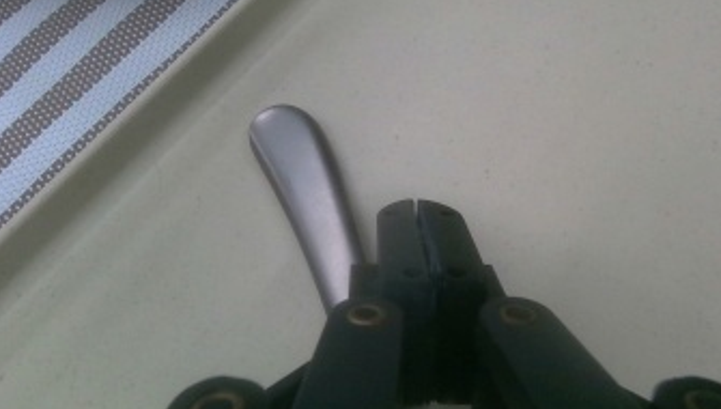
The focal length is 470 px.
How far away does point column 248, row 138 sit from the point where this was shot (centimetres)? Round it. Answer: Depth: 13 centimetres.
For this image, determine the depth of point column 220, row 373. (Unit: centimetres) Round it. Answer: That's 11 centimetres.
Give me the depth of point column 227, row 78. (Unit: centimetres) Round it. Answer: I'd estimate 13 centimetres.
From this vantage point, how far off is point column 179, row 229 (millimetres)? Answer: 124 millimetres.
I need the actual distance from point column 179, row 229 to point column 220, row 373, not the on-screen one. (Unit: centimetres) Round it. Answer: ~4 centimetres
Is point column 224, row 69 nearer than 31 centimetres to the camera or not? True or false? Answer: True
